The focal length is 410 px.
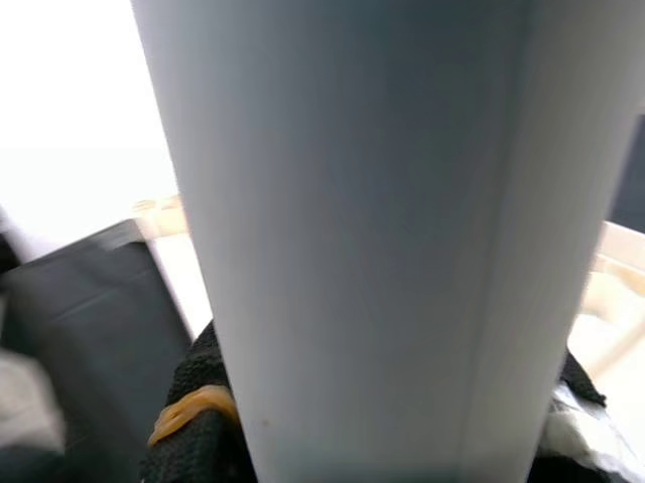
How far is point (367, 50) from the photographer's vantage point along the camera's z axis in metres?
0.039

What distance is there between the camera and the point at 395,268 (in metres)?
0.047

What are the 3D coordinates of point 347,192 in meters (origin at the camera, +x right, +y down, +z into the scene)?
(0.003, -0.005, 0.044)

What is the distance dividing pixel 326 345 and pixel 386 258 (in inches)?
0.60

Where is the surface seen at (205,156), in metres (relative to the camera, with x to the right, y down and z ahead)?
(-0.015, -0.010, 0.050)

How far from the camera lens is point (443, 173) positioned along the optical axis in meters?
0.043

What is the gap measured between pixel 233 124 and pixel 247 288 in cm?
2.2

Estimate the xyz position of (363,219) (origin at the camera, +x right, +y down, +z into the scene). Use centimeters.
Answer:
(0.4, -0.2, 4.5)

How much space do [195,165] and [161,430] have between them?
0.039 meters

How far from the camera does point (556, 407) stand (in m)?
0.062

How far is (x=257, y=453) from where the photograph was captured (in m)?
0.061

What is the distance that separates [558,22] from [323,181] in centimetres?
2.7

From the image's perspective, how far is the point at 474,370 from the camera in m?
0.054

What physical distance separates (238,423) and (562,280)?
50 mm

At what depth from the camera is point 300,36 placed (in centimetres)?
3.9

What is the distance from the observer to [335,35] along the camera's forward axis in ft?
0.127

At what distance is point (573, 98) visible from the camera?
0.137ft
